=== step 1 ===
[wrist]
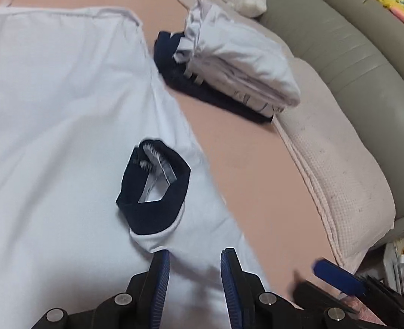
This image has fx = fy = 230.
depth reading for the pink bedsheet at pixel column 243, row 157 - 0.291 m
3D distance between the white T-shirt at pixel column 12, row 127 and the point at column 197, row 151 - 0.174 m
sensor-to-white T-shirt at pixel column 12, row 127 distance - 0.134 m
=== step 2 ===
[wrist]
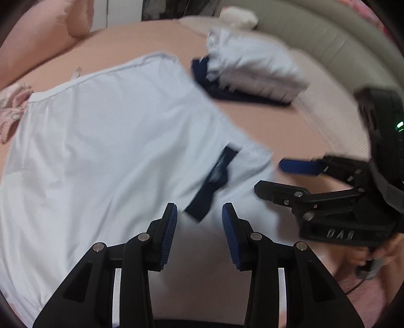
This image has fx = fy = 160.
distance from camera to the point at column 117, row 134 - 0.181 m
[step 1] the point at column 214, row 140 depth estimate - 0.273 m
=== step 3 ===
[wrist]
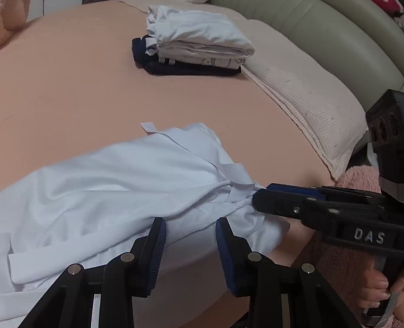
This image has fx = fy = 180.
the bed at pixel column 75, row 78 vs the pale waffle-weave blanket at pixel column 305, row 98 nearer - the bed
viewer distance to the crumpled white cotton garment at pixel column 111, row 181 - 0.140 m
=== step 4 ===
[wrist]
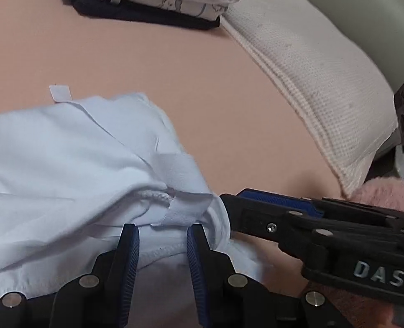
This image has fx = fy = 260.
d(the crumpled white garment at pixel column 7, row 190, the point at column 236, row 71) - 0.284 m
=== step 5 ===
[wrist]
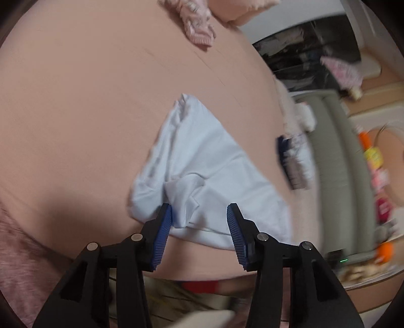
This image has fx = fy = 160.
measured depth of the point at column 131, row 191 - 0.131 m
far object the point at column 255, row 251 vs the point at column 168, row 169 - the point at column 168, row 169
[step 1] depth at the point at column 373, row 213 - 0.356 m
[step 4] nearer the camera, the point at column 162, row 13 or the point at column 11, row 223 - the point at column 11, row 223
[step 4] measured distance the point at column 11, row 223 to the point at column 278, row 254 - 0.188 m
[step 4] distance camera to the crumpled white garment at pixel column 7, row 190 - 0.100 m
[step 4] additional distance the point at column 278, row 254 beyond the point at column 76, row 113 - 0.056 m
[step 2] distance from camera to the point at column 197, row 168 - 0.177 m
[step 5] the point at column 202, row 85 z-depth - 0.252 m
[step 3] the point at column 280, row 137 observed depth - 0.288 m
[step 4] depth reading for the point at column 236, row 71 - 0.311 m
